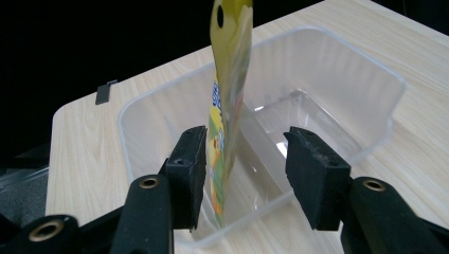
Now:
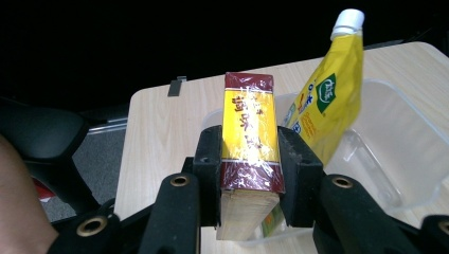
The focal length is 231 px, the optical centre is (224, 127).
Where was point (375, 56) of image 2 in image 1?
[305, 14]
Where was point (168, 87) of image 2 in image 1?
[95, 94]
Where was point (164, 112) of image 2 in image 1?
[94, 123]
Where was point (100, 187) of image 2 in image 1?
hidden
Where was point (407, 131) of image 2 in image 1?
[347, 72]
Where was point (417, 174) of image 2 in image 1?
[369, 114]
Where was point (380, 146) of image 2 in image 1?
[329, 98]
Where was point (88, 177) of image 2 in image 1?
hidden
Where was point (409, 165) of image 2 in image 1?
[359, 108]
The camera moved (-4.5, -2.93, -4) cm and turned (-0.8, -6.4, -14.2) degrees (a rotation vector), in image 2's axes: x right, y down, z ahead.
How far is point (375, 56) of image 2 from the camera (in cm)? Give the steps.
Match in image 1: (305, 14)
Lens distortion: small
With the camera's turn undone = (305, 14) rotated by (0.8, 6.4, 14.2) degrees = (364, 32)
Disparity in y = 32 − 56 = -24 px
Pixels from centre = 32 − 127 = -95 px
Depth = (focal length × move down − pixels from centre × move ahead) / disparity = (231 × (-2.93) − (-95) × (-4)) / (-24) = (-676.83 − 380) / (-24) = -1056.83 / (-24) = 44.0 cm
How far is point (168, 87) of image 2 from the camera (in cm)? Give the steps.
Match in image 1: (95, 94)
Lens distortion: small
With the camera's turn undone = (95, 94) rotated by (0.8, 6.4, 14.2) degrees = (138, 66)
Disparity in x = 138 − 168 = -30 px
Pixels from centre = 138 − 224 = -86 px
Depth = (focal length × move right − pixels from centre × move ahead) / disparity = (231 × (-4.5) − (-86) × (-4)) / (-30) = (-1039.5 − 344) / (-30) = -1383.5 / (-30) = 46.1 cm
